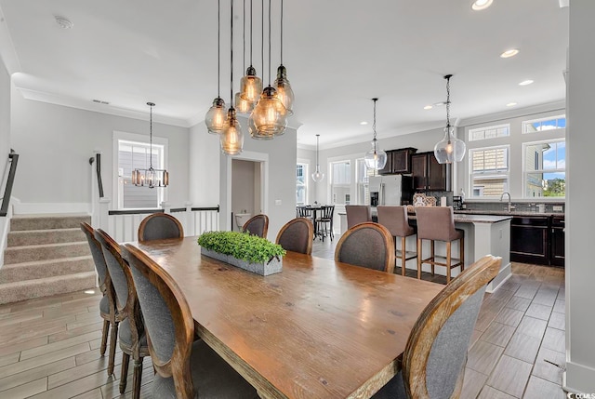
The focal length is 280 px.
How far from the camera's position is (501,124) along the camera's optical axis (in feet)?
19.4

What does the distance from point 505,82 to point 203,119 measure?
17.4 feet

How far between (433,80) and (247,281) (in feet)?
13.7

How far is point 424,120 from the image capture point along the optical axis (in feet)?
21.0

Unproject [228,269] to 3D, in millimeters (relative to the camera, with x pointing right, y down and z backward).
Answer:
(-436, 439, -1775)

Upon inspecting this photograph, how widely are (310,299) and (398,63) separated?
3499mm

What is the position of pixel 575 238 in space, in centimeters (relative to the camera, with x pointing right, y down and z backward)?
(171, 24, -173)

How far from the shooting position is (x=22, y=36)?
299 centimetres

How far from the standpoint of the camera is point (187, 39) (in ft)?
9.97

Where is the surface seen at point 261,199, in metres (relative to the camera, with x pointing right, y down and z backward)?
(-0.77, 0.00, -6.08)

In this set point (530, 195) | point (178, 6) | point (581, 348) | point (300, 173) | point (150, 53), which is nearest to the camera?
point (581, 348)

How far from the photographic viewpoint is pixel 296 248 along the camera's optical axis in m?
2.46

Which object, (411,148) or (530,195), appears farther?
(411,148)

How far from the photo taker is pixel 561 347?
2.25m

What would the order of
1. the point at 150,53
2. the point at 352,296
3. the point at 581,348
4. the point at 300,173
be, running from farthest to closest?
the point at 300,173 → the point at 150,53 → the point at 581,348 → the point at 352,296

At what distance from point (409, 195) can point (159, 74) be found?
5745mm

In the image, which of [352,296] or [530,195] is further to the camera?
[530,195]

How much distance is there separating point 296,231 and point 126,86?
3.72 m

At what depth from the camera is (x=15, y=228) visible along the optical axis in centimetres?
400

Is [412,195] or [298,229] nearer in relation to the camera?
[298,229]

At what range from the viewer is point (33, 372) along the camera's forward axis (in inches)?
77.2

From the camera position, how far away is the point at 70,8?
2.54 metres

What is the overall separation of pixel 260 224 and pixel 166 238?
104cm
